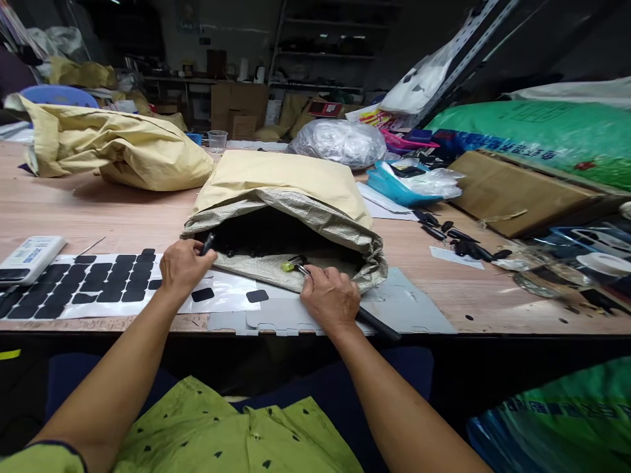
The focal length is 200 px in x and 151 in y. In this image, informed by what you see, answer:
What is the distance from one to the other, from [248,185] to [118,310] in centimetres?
42.1

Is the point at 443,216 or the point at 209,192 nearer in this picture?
the point at 209,192

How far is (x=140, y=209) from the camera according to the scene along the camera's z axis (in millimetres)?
450

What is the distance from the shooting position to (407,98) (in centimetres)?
114.1

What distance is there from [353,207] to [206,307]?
390 mm

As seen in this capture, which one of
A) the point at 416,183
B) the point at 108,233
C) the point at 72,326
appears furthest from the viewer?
the point at 416,183

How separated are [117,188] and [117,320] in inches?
21.95

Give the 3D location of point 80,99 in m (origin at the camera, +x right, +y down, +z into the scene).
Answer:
(-1.205, -1.004, 0.709)

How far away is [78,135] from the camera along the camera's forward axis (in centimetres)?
30.6

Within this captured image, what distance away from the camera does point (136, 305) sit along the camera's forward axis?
0.275 meters

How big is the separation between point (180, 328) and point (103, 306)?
0.489 feet

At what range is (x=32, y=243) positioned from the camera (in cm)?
23.7

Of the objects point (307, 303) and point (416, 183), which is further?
point (416, 183)

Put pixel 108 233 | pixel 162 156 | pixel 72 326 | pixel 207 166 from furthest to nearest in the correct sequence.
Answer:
pixel 207 166
pixel 162 156
pixel 108 233
pixel 72 326

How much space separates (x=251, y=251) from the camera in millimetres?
453

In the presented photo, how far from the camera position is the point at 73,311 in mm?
221

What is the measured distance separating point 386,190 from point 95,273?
0.930 m

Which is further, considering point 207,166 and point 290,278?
point 207,166

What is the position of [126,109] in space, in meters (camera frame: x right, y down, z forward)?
(-1.756, -1.697, 1.473)

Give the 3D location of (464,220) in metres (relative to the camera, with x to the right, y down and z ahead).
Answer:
(0.428, -0.067, 0.878)

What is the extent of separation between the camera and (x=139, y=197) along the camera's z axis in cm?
48.9

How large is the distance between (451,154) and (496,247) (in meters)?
0.685

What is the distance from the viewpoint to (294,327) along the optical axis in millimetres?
360
